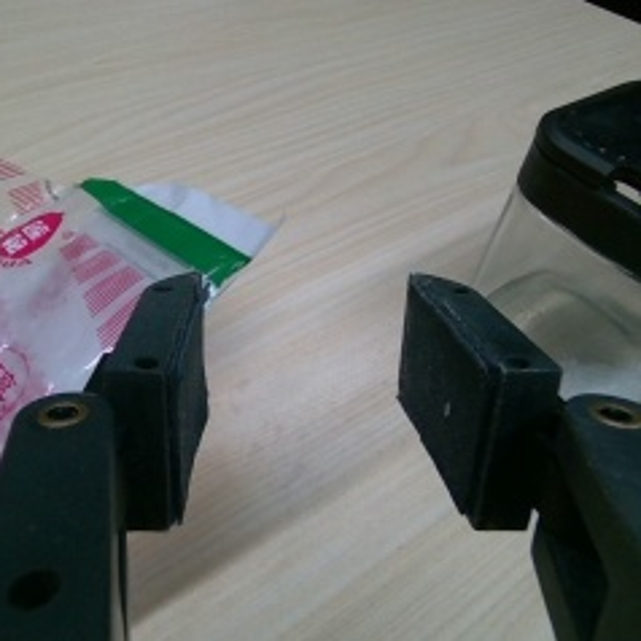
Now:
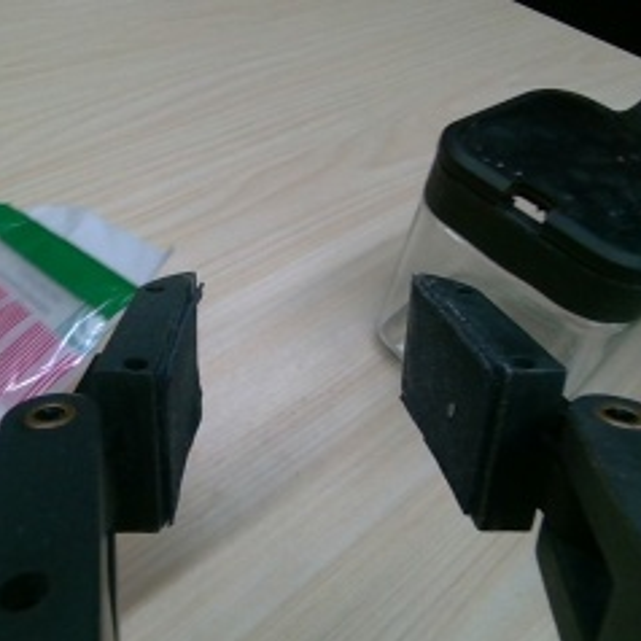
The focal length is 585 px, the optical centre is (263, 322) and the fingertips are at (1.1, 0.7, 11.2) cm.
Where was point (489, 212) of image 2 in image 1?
[590, 196]
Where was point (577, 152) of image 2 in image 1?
out of view
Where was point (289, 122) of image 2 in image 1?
[368, 119]
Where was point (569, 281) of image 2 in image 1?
out of view
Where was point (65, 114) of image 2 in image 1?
[154, 106]
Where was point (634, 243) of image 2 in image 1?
out of view
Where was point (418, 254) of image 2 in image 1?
[507, 243]
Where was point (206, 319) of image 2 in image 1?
[289, 303]
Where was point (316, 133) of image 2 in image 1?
[395, 130]
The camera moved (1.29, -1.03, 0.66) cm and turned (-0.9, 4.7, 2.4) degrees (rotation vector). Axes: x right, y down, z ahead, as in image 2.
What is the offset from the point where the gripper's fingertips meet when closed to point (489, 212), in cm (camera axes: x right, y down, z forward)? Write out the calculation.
Same point in image 1: (590, 196)
Lens distortion: small
Without the rotation = (590, 196) rotated by (0.9, -4.7, -2.4) degrees = (525, 180)
Shift in x = 525 − 489 = 36 px
Pixels from centre = 525 − 263 = 262 px
Depth = (focal length × move right − pixels from centre × move ahead) ÷ shift = (585 × 1.29 − 262 × 0.66) ÷ 36 = (754.65 − 172.92) ÷ 36 = 581.73 ÷ 36 = 16.2 cm
Right of the camera = (x − centre x) × depth ÷ focal length = (489 − 263) × 16.2 ÷ 585 = 6.3 cm
Down from the camera = (y − centre y) × depth ÷ focal length = (212 − 322) × 16.2 ÷ 585 = -3.0 cm
From the fingertips = (right, down, depth) − fingertips = (6.3, -3.0, 16.2) − (1.1, 0.7, 11.2) = (5.2, -3.7, 5.0) cm
Would the fingertips close on that exact spot? no
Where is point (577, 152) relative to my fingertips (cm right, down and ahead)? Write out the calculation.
Same point in image 1: out of view, so can't triangulate
Estimated depth ≈ 16.6 cm
Right of the camera = (x − centre x) × depth ÷ focal length = (577 − 263) × 16.6 ÷ 585 = 8.9 cm
Down from the camera = (y − centre y) × depth ÷ focal length = (152 − 322) × 16.6 ÷ 585 = -4.8 cm
From the fingertips = (right, down, depth) − fingertips = (8.9, -4.8, 16.6) − (1.1, 0.7, 11.2) = (7.8, -5.5, 5.4) cm
Would the fingertips close on that exact spot? no
